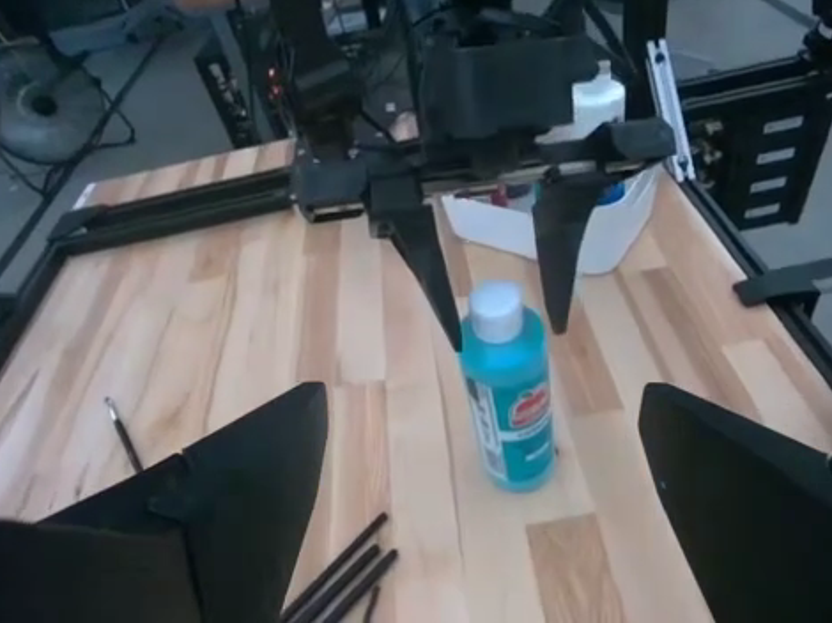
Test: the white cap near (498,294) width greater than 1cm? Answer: Yes
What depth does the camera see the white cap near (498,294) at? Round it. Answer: 0.29m
